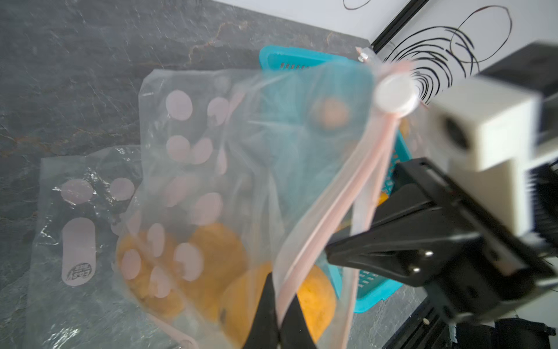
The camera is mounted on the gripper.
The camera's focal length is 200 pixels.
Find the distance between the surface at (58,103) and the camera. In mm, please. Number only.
240
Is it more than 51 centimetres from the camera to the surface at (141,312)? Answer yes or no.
No
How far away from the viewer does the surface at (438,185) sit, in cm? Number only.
14.1
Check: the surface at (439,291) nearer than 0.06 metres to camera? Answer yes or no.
No
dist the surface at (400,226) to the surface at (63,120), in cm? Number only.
37.0
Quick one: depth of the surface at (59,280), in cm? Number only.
19.1
